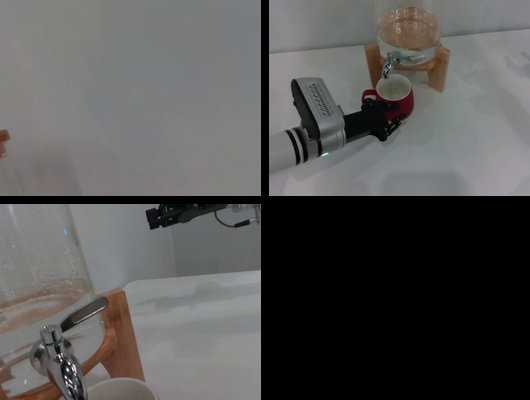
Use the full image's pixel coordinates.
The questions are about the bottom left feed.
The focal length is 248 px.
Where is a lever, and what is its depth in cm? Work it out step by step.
Pixel: (83, 313)
Edges: (60, 327), (107, 300)
Size in the image = sqrt((107 - 60)^2 + (327 - 300)^2) = 54 px
True size: about 4.0 cm
Distance from the camera = focal length * true size / size in the image = 248 * 4.0 / 54 = 18.4 cm
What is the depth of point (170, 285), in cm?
67.4
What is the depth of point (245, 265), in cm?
109.6
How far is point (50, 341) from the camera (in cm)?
17.6
